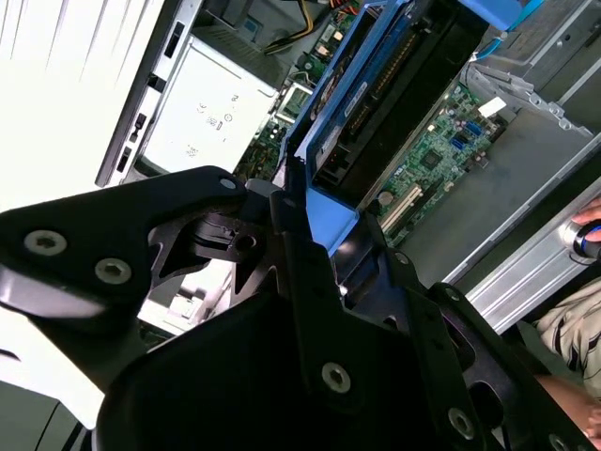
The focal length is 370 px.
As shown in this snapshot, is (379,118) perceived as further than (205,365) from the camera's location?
Yes

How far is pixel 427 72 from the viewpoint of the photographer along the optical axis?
0.401 feet

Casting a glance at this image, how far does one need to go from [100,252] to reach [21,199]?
0.603m

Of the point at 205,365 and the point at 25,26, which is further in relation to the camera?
the point at 25,26

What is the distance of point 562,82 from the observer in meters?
0.407

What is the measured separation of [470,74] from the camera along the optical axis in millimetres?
418

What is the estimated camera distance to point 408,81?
124mm

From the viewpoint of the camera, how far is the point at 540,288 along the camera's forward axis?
58.6cm

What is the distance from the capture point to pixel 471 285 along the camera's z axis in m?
0.368

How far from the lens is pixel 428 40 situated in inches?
4.68

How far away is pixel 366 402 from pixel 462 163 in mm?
459

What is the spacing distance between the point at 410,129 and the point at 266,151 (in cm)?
35.2

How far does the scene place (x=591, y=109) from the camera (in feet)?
1.112

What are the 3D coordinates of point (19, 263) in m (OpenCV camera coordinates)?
(-0.046, 0.007, 0.060)

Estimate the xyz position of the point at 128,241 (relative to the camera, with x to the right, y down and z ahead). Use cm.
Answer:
(-3.4, 0.3, 7.5)

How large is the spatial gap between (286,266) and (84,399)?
4.6 centimetres

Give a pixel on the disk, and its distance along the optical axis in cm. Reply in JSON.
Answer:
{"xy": [377, 93], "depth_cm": 12.7}

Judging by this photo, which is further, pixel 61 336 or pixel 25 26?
pixel 25 26
